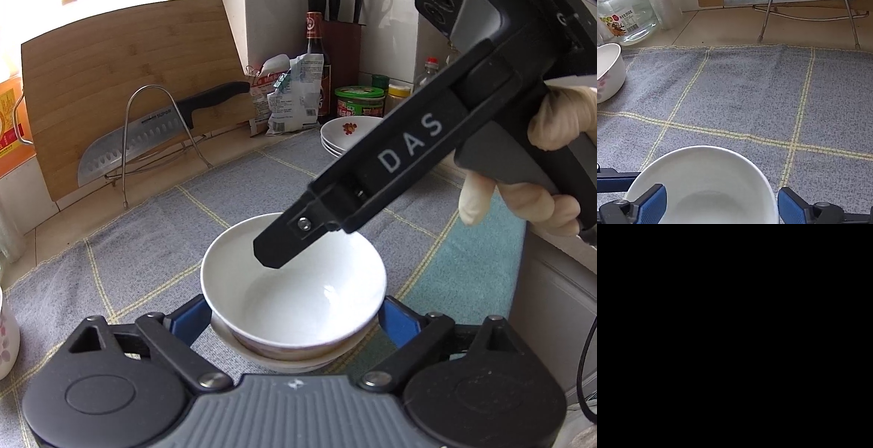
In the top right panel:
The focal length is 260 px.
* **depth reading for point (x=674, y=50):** 412 mm
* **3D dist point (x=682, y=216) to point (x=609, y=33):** 521 mm
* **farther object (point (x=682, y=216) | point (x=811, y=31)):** point (x=811, y=31)
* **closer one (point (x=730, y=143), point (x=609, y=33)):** point (x=730, y=143)
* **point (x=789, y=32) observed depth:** 385 mm
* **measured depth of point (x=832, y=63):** 323 mm
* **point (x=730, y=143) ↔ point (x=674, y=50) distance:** 209 mm
